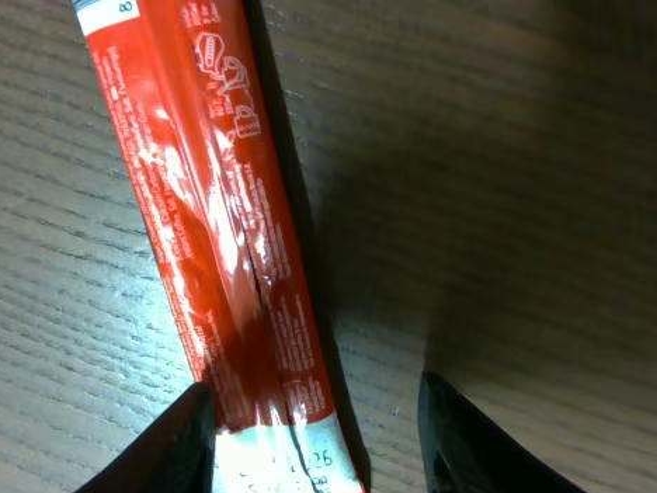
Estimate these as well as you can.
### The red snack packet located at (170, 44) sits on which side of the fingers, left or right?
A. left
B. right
A. left

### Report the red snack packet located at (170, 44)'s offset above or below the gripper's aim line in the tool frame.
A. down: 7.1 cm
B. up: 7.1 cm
B. up: 7.1 cm

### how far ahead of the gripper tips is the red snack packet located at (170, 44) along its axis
1.5 cm

